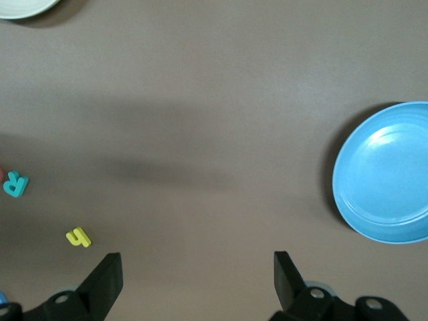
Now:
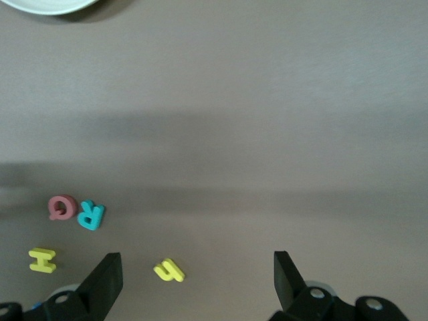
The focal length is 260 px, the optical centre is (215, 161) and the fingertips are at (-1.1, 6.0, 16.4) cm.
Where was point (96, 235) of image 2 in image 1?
[19, 202]
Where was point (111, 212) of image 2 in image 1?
[35, 183]
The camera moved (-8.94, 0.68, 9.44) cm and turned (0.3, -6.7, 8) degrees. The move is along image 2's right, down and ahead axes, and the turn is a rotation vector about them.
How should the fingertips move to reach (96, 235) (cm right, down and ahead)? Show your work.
Match in image 1: (19, 202)
Lens distortion: small, but there's too little parallax to triangulate reliably
Depth ~ 33.3 cm
Right of the camera ~ -15.4 cm
Down from the camera ~ 9.6 cm
Offset = (right, down, depth) - fingertips = (-15.4, 9.6, 33.3) - (-1.1, 6.0, 16.4) = (-14.3, 3.6, 16.9) cm
Is that point where the fingertips would close? no
